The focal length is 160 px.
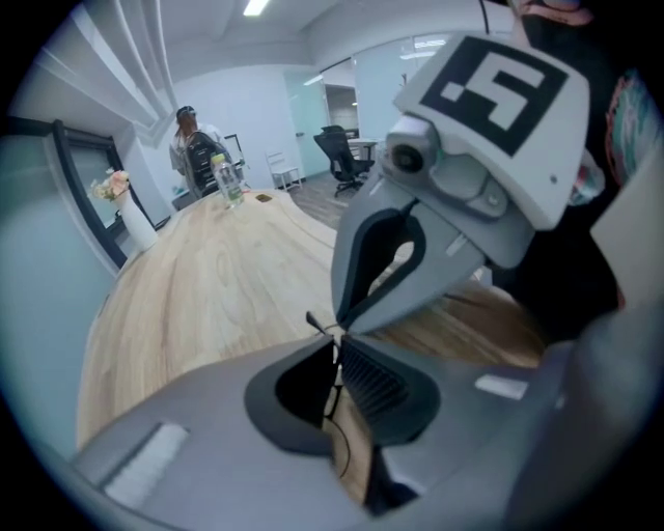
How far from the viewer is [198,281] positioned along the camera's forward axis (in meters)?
0.218

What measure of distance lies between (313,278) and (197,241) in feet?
1.218

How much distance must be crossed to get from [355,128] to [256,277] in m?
4.037

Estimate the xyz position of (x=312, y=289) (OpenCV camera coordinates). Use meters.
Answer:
(-0.025, 0.035, 0.181)

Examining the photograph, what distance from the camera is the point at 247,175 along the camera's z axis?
253.1 centimetres

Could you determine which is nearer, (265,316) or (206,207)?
(265,316)

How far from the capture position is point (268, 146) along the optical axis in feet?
8.241

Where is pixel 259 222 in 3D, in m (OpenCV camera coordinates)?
(-0.174, -0.089, 0.341)

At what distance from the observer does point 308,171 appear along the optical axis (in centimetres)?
331.4

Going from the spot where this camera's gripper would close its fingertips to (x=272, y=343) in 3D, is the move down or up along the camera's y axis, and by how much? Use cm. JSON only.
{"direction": "down", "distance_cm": 2.8}

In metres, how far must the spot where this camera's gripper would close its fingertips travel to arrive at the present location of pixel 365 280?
0.044

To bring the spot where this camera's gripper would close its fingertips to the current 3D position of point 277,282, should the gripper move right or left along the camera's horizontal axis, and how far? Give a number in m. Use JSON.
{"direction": "left", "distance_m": 0.082}

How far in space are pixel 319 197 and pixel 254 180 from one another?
1398 mm

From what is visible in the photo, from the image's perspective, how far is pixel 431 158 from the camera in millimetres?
79

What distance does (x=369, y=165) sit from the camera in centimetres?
214.6

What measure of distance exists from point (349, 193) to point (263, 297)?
2.583 metres

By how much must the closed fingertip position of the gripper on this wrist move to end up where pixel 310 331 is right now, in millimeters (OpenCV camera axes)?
(-31, 16, 34)

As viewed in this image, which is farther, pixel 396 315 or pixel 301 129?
pixel 301 129

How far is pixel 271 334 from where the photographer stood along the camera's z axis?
14.5 centimetres

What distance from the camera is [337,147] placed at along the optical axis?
1704mm

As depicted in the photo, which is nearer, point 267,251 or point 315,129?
point 267,251

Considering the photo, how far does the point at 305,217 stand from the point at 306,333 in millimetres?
245

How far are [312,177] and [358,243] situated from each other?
153.89 inches

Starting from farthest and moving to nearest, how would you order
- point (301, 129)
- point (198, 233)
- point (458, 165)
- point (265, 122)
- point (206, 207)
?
point (301, 129), point (265, 122), point (206, 207), point (198, 233), point (458, 165)

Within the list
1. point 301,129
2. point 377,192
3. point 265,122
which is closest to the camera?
point 377,192

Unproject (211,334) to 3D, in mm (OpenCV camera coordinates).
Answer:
(-146, 88, 148)

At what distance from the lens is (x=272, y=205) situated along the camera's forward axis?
16.04 inches
